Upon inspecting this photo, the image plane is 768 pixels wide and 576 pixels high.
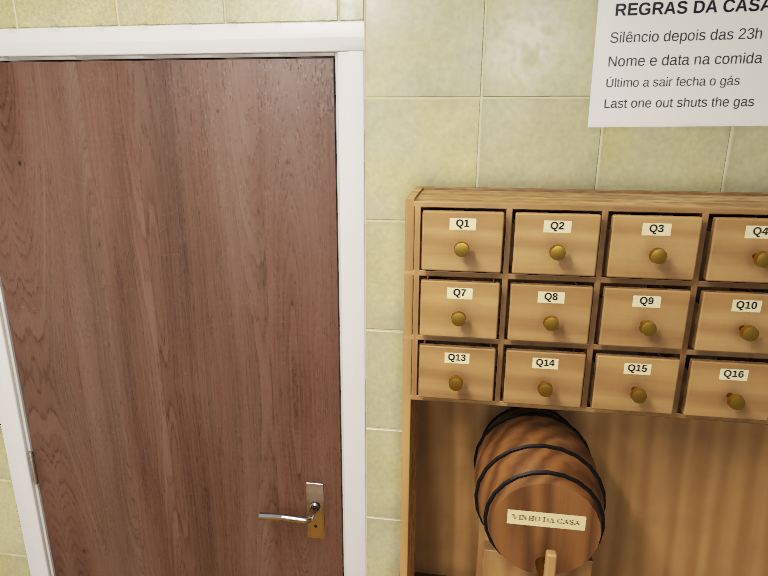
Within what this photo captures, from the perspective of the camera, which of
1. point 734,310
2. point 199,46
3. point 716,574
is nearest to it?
point 734,310

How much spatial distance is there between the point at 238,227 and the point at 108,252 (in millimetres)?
305

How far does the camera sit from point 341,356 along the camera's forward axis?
1187 mm

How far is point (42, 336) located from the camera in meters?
1.283

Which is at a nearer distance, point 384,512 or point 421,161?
point 421,161

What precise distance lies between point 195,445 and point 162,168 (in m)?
0.635

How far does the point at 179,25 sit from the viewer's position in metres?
1.040

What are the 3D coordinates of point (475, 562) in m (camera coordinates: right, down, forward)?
(0.204, 0.612, 1.240)

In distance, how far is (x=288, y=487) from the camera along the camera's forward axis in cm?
129.6

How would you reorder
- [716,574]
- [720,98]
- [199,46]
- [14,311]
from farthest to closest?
[14,311] > [716,574] > [199,46] > [720,98]

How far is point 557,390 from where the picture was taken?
2.945 feet

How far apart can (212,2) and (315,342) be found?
2.241ft

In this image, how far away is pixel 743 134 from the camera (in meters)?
0.954

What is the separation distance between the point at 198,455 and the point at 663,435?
1.016 metres

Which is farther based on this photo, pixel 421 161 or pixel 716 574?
pixel 716 574

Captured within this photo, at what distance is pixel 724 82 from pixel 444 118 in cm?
47.1

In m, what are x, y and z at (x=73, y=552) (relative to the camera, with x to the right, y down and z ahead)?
(-0.807, 0.687, 1.445)

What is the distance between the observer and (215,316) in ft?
3.958

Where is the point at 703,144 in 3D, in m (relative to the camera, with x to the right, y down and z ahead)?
(0.555, -0.249, 0.966)

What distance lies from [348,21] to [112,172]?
0.575m

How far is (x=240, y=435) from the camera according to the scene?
4.191ft

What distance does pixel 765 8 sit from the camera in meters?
0.900
